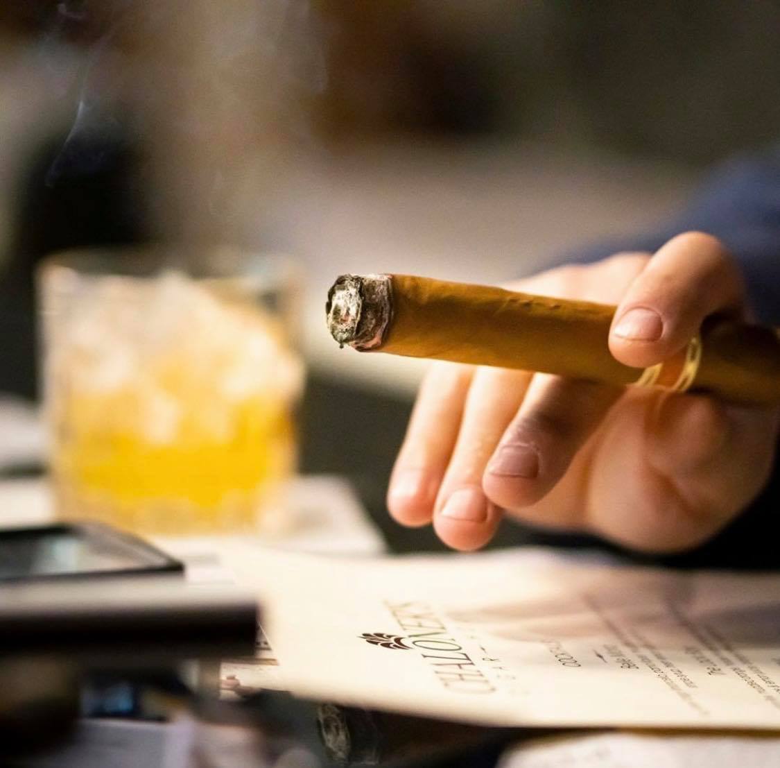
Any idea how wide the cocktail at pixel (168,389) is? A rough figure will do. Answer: 0.09m.
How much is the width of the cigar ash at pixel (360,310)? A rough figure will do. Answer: 0.02m.
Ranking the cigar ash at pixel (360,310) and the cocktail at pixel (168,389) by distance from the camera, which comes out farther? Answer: The cocktail.
